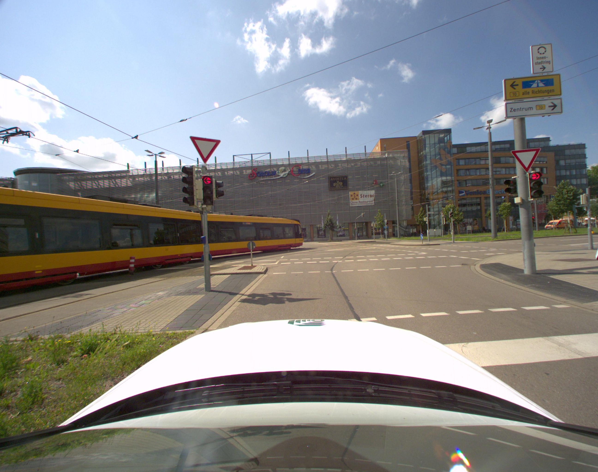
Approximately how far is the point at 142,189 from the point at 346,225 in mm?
64081

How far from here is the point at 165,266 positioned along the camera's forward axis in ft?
42.7

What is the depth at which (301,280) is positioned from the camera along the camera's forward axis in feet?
24.8

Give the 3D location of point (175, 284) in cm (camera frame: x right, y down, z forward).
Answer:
(-423, 163, 739)

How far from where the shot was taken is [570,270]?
23.1 feet

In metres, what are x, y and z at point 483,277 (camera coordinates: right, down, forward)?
(5.82, 1.37, 7.22)

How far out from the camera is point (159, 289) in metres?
6.71

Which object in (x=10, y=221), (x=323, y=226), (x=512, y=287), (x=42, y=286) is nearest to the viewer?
(x=512, y=287)

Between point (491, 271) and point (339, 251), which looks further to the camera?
point (339, 251)

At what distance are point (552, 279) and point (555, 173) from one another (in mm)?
96815

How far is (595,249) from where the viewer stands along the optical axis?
552 centimetres

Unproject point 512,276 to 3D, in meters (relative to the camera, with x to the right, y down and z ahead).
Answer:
(6.54, 1.30, 6.98)

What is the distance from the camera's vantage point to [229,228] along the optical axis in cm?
2017

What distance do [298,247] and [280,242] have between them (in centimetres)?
455

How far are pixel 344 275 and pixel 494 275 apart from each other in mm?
4838

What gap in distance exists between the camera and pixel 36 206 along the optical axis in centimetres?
753

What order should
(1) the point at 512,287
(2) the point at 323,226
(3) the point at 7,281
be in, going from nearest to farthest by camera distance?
(1) the point at 512,287 → (3) the point at 7,281 → (2) the point at 323,226

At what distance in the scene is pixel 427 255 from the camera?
13408 millimetres

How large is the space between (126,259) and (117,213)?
6.86 feet

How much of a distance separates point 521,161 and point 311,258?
1027 centimetres

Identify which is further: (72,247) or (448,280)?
(72,247)

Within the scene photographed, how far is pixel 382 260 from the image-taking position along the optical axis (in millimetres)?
12024

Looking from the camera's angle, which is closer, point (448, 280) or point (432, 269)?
point (448, 280)
